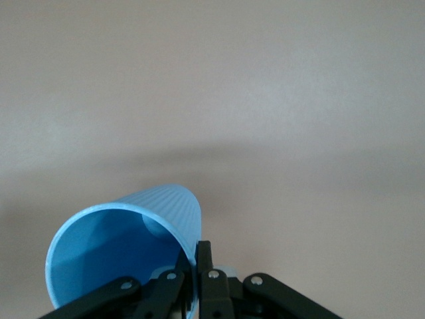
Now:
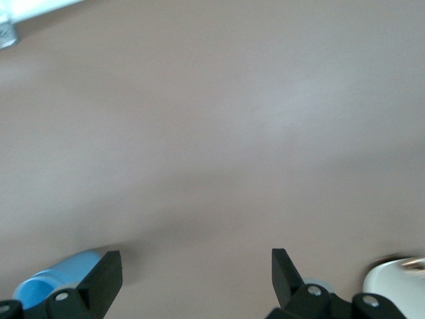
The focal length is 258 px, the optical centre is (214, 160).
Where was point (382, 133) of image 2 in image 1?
[249, 173]
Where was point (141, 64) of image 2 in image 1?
[29, 65]
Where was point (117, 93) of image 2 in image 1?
[3, 89]
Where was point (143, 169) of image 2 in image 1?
[24, 167]
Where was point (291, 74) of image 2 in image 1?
[170, 99]
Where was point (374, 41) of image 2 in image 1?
[254, 80]
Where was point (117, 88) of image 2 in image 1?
[4, 85]
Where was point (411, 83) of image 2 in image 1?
[284, 128]
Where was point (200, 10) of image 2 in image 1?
[89, 19]
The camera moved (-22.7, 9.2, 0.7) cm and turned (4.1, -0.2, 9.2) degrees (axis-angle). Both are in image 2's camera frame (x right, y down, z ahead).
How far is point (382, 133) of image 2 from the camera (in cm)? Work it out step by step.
Same point in image 1: (249, 173)
Lens distortion: small
Without the rotation = (249, 173) rotated by (-4.1, 0.2, -9.2) degrees = (253, 186)
Parallax in x = 253 - 382 = -129 px
Pixels from centre = 253 - 214 = 39 px
Depth = (focal length × move right - pixels from centre × move ahead) / parallax = (258 × (-22.7) - 39 × 0.7) / (-129) = (-5856.6 - 27.3) / (-129) = -5883.9 / (-129) = 45.6 cm
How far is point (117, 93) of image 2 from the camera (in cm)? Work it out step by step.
Same point in image 1: (3, 89)
Lens distortion: small
Without the rotation = (3, 89) rotated by (-4.1, 0.2, -9.2) degrees = (0, 142)
Parallax in x = 0 - 117 = -117 px
Pixels from centre = 0 - 214 = -214 px
Depth = (focal length × move right - pixels from centre × move ahead) / parallax = (258 × (-22.7) - (-214) × 0.7) / (-117) = (-5856.6 - (-149.8)) / (-117) = -5706.8 / (-117) = 48.8 cm
